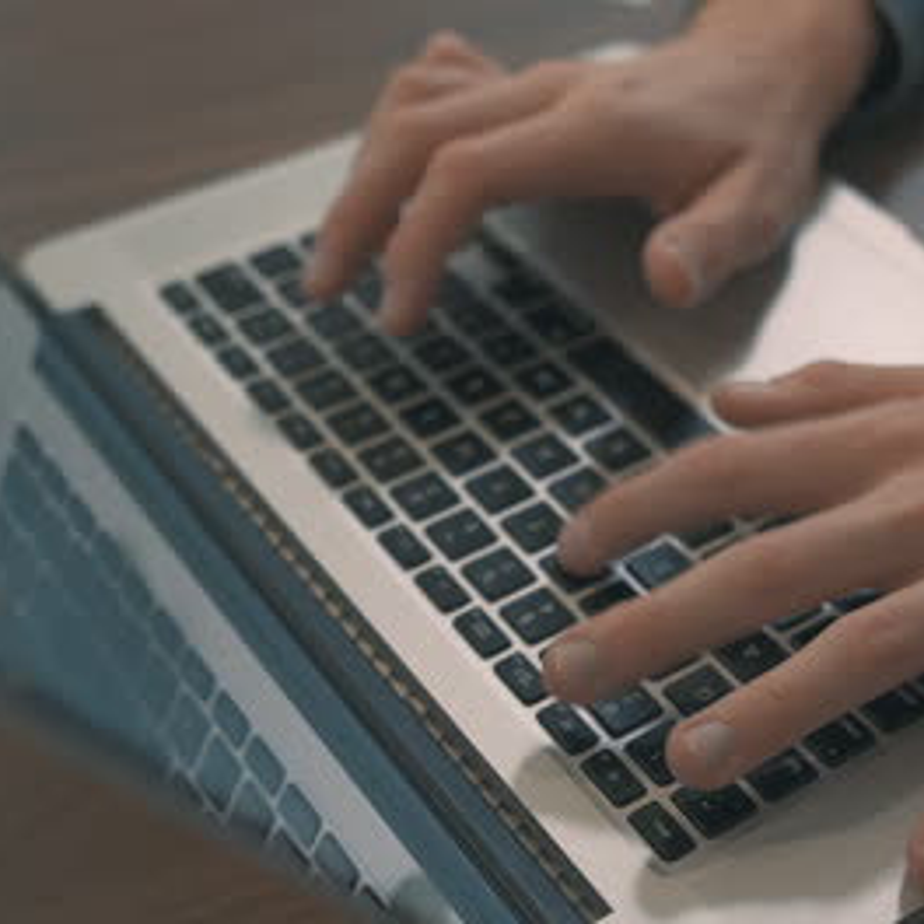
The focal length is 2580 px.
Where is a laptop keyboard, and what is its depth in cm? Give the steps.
Pixel: (505, 498)
Edges: (260, 253), (813, 778)
Apparent span = sqrt((813 - 260)^2 + (778 - 253)^2) = 763 px
Real span: about 23.8 cm
Depth = focal length * real span / apparent span = 2580 * 23.8 / 763 = 80.5 cm
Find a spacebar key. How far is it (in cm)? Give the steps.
Pixel: (638, 393)
Edges: (575, 348), (708, 435)
Apparent span = sqrt((708 - 575)^2 + (435 - 348)^2) = 159 px
Real span: about 5.1 cm
Depth = focal length * real span / apparent span = 2580 * 5.1 / 159 = 82.8 cm
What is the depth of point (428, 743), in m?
0.714
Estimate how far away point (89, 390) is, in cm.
82.8
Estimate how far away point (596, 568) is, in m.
0.754
